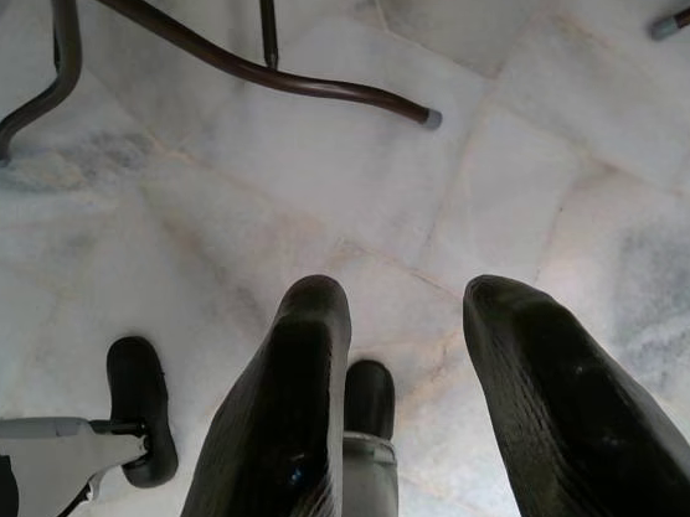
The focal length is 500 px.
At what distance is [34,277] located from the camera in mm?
719

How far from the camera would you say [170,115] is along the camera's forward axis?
28.95 inches

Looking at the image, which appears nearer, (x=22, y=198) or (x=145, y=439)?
(x=145, y=439)

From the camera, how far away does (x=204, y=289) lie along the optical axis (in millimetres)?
695

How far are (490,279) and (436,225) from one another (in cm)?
59.8

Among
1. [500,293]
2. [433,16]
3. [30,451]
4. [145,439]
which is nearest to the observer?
[500,293]

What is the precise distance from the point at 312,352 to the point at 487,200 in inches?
25.73

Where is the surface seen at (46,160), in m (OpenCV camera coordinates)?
(-0.436, -0.143, 0.743)

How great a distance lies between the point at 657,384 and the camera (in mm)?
637

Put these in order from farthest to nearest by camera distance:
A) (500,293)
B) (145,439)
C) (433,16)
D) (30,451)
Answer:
(433,16) > (145,439) > (30,451) > (500,293)

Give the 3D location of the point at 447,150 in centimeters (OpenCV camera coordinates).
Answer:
(14.3, -15.0, 69.9)

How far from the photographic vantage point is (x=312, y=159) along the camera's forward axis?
710 millimetres

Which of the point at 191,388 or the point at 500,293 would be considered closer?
the point at 500,293

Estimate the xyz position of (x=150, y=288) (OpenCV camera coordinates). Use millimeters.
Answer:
(-269, 42, 702)

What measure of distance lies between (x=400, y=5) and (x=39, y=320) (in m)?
0.689

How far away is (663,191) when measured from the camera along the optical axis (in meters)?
0.672

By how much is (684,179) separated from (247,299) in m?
0.616

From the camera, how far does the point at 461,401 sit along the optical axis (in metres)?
0.648

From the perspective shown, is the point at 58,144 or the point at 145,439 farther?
the point at 58,144

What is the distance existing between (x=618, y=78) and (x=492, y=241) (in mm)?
300

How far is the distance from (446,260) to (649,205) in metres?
0.286

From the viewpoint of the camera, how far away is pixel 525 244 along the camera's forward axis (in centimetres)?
67.3

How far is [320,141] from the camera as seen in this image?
0.713 metres
